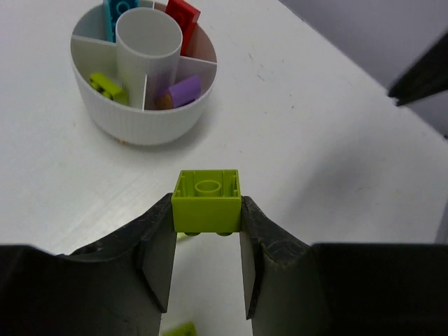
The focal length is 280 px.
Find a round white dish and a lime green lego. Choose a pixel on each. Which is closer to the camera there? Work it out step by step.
Round white dish: at (141, 126), depth ≈ 27.8 cm
Lime green lego: at (208, 201), depth ≈ 12.7 cm
Compare the depths: 12.7 < 27.8
Closer to the camera: lime green lego
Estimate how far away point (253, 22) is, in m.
0.484
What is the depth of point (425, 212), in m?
0.433
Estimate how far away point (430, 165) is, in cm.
47.7
